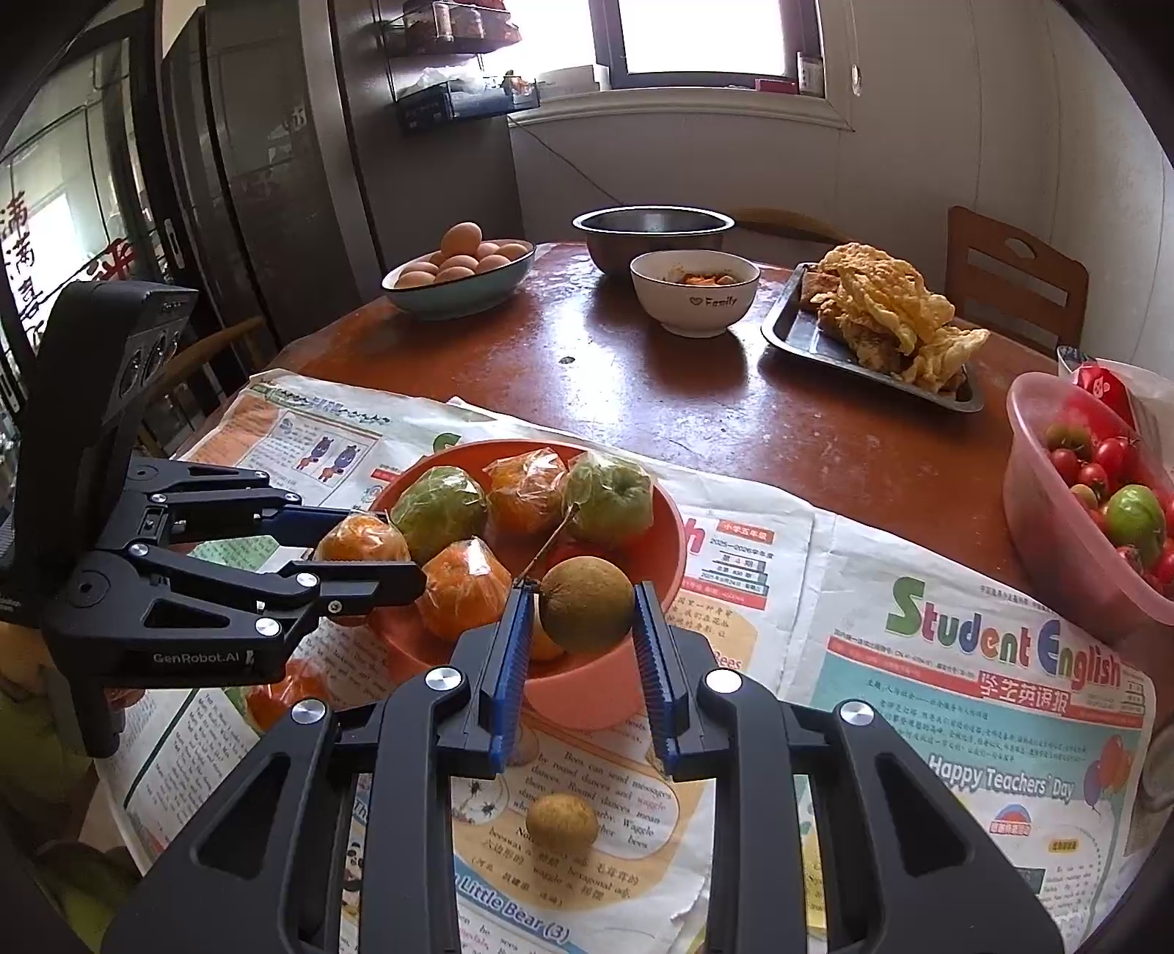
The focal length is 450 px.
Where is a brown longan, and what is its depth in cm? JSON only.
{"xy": [587, 600], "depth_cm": 10.7}
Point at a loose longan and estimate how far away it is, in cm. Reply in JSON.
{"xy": [560, 822], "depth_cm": 11.4}
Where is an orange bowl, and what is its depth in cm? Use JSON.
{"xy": [673, 528], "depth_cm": 19.1}
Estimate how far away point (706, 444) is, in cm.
26.9
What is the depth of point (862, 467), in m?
0.241
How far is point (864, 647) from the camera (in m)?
0.161
